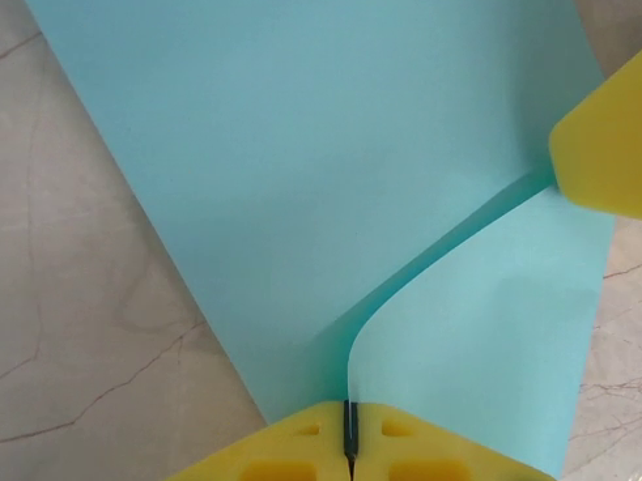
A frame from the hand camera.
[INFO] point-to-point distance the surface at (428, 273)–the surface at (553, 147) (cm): 3.4
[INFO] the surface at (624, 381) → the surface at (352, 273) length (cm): 7.1
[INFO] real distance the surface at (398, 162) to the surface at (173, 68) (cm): 4.3
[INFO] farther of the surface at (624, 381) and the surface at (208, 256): surface at (624, 381)
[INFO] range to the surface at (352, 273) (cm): 9.5
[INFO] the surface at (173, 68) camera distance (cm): 8.6
